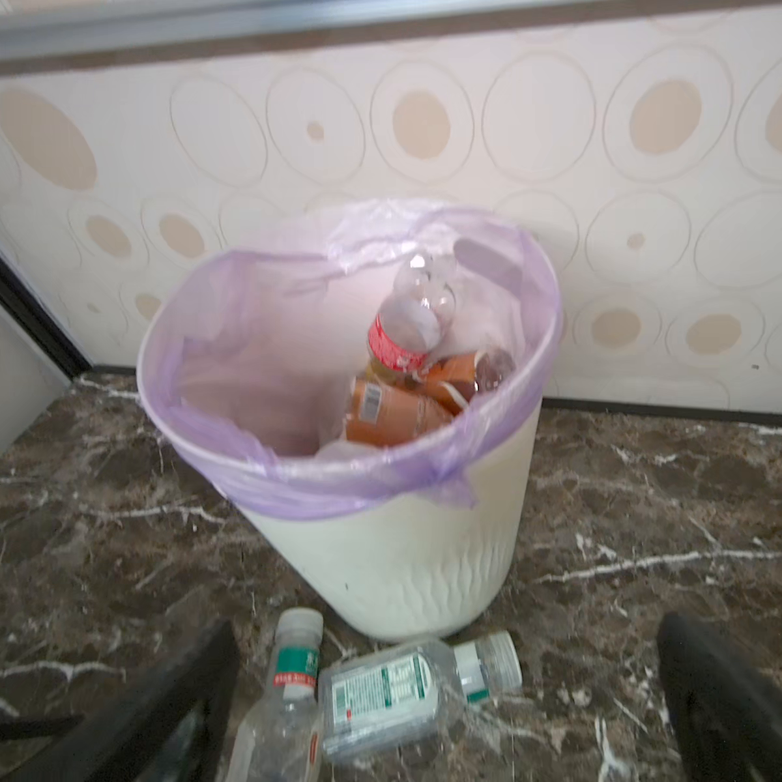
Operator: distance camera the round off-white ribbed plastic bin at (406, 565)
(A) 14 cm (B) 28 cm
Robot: B
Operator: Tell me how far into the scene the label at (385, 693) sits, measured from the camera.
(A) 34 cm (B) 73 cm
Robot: A
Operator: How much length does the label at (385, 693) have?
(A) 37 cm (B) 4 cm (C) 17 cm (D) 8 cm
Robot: D
